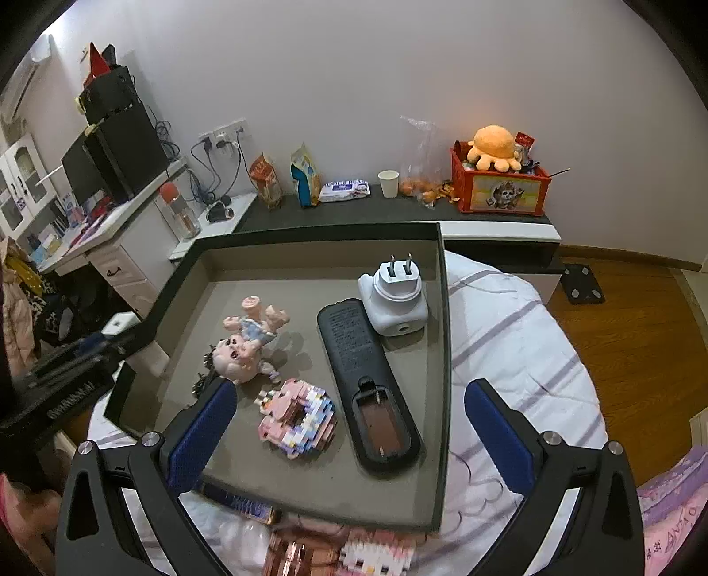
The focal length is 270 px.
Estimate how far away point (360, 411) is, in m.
0.182
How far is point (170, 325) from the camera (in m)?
0.258
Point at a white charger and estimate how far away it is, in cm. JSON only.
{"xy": [392, 294], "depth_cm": 20.2}
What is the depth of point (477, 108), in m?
0.706
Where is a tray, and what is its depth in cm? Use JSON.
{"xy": [298, 270], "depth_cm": 29.3}
